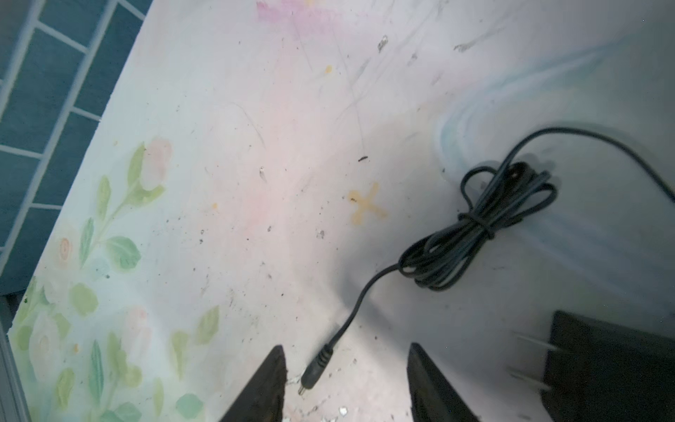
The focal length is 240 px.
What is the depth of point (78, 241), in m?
0.24
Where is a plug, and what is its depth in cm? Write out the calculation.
Location: (317, 365)
Endpoints: (298, 394), (330, 347)
Apparent span = √((330 - 298)² + (394 - 347)²) = 57 px
Actual span ≈ 3.3 cm
Depth = focal length · actual span / apparent span = 240 · 3.3 / 57 = 13.9 cm
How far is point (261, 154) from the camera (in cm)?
16.2
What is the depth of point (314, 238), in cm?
14.1
